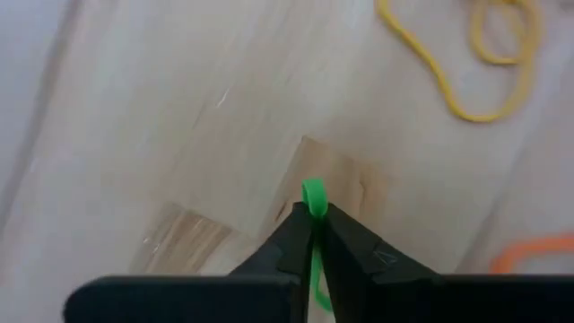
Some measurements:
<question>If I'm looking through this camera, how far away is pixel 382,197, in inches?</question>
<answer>Estimated at 4.8 in.</answer>
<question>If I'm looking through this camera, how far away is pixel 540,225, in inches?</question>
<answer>Estimated at 5.0 in.</answer>
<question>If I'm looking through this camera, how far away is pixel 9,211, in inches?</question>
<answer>Estimated at 4.6 in.</answer>
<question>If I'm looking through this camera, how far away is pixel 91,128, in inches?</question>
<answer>Estimated at 4.5 in.</answer>
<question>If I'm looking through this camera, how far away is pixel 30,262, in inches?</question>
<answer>Estimated at 4.7 in.</answer>
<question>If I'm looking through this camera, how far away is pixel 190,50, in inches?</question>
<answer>Estimated at 4.5 in.</answer>
